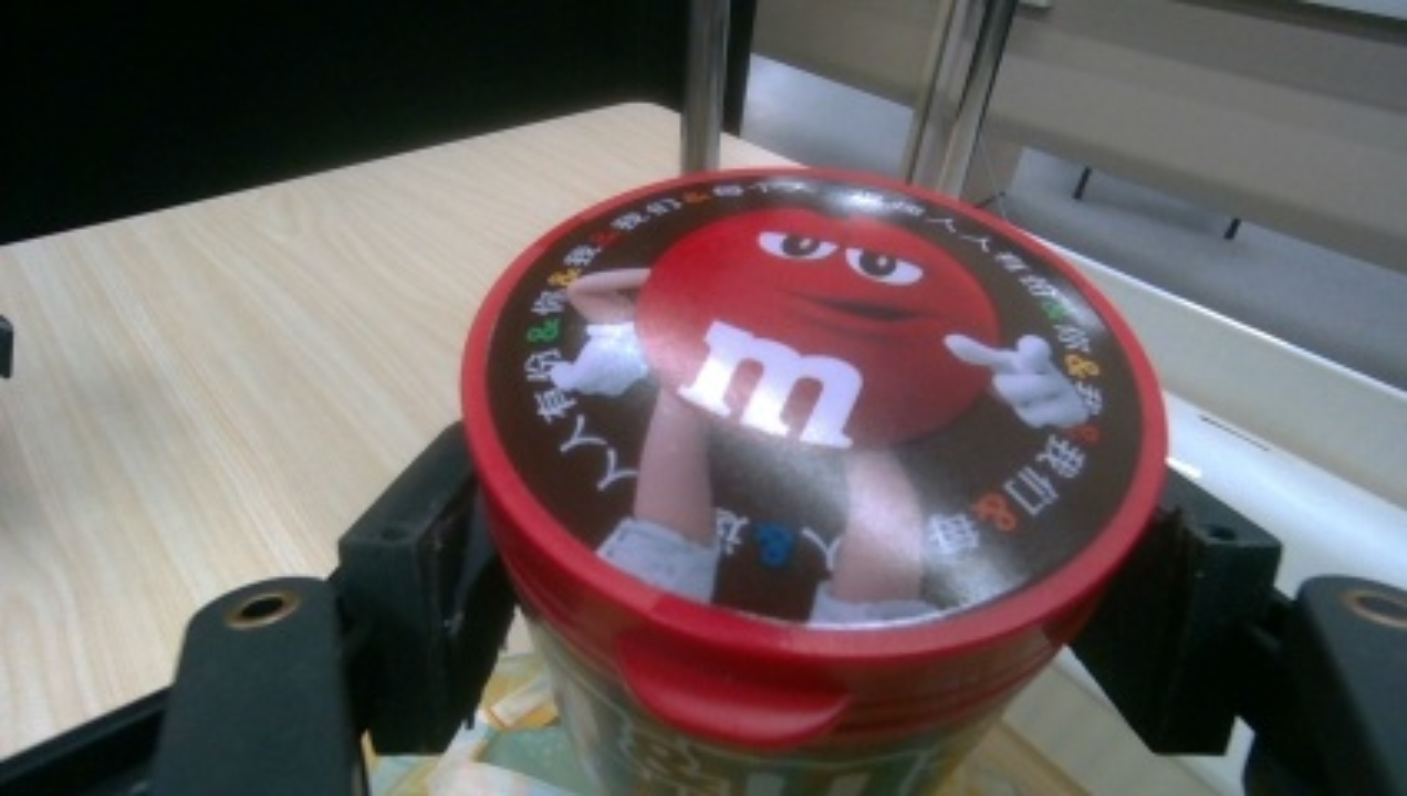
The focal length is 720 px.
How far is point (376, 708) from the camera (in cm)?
7.0
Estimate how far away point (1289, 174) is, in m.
1.48
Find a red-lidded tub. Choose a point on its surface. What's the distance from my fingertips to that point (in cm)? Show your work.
Where the fingertips would meet: pixel (759, 439), depth ≈ 11.2 cm
Red-lidded tub: pixel (814, 406), depth ≈ 6.5 cm
Forward = object depth - fingertip depth = 6.5 - 11.2 = -4.7 cm
Right of the fingertips ≈ 0.1 cm
Down from the fingertips ≈ -0.6 cm
Distance = √(forward² + right² + down²) = √((-4.7)² + 0.1² + (-0.6)²) = 4.7 cm
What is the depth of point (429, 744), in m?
0.07
